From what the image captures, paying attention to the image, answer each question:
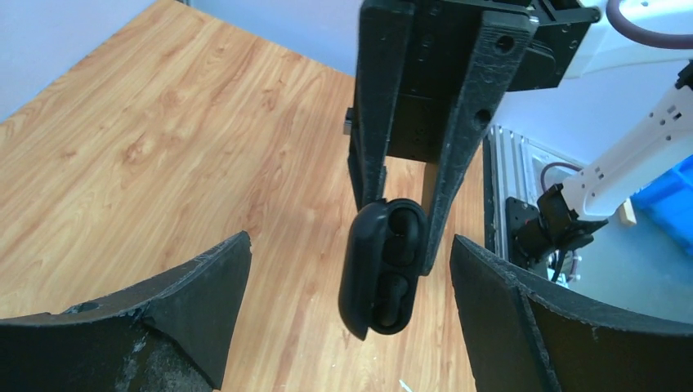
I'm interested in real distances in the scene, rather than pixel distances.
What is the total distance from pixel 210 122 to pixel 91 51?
0.722 feet

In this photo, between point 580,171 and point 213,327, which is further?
point 580,171

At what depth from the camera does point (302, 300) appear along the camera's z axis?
45.0 cm

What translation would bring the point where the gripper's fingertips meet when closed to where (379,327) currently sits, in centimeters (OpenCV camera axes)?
(1.4, 4.4, 1.9)

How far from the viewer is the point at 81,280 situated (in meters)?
0.38

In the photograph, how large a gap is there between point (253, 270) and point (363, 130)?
1.096ft

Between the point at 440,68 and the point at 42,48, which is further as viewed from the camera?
the point at 42,48

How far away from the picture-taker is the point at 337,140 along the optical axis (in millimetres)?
622

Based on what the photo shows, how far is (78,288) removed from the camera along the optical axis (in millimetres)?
376

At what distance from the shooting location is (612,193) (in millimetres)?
453

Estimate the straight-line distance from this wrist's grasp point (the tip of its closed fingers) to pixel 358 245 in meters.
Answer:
0.006

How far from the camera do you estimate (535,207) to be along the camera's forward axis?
0.69 metres

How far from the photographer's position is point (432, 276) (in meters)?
0.53

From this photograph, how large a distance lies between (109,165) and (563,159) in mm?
902

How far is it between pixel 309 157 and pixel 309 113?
10.2 centimetres

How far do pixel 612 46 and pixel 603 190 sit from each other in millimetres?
264

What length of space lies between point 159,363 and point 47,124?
54.5 centimetres

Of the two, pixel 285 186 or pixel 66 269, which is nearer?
pixel 66 269

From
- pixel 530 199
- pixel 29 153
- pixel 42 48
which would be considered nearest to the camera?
pixel 29 153

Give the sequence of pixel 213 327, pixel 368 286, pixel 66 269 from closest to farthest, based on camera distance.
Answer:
pixel 213 327 < pixel 368 286 < pixel 66 269

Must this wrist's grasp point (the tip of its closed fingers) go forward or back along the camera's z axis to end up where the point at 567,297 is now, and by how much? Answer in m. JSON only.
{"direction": "back", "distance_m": 0.065}

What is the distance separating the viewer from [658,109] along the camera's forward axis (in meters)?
0.39

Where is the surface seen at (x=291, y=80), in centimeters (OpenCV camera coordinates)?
(-11.6, -22.5, 66.7)

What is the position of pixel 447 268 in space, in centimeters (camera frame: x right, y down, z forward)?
(14.7, 10.7, 55.1)

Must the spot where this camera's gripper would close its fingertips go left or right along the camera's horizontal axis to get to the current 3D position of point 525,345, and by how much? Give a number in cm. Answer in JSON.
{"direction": "right", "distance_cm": 4.2}

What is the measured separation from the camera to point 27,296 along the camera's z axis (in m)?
0.36

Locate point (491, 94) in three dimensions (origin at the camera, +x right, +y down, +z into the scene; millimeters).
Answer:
(63, -48, 159)
